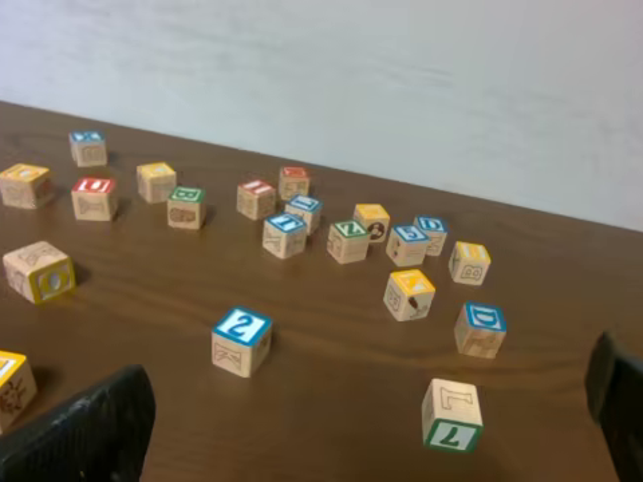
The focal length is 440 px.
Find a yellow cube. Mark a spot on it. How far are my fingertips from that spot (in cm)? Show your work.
Where the fingertips would meet: pixel (361, 398), depth ≈ 9.5 cm
Yellow cube: pixel (410, 292), depth ≈ 35.3 cm
Ahead = object depth - fingertip depth = 35.3 - 9.5 = 25.8 cm
Right of the fingertips ≈ 3.9 cm
Down from the fingertips ≈ 0.9 cm
Straight-line distance = √(ahead² + right² + down²) = √(25.8² + 3.9² + 0.9²) = 26.1 cm
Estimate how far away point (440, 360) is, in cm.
33.7
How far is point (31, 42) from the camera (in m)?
0.56
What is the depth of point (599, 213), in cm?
61.9
